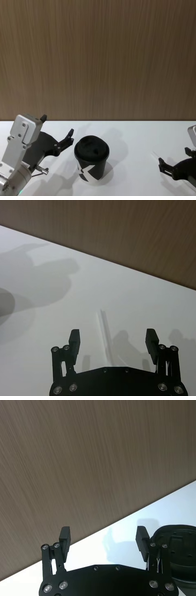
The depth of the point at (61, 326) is 24.7 centimetres.
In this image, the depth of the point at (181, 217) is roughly 28.4 centimetres.
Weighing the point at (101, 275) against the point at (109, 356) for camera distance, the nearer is the point at (109, 356).
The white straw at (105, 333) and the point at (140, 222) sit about 22.4 centimetres from each other.
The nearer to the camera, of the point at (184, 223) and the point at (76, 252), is the point at (184, 223).
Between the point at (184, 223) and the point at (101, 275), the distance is 18.5 centimetres.
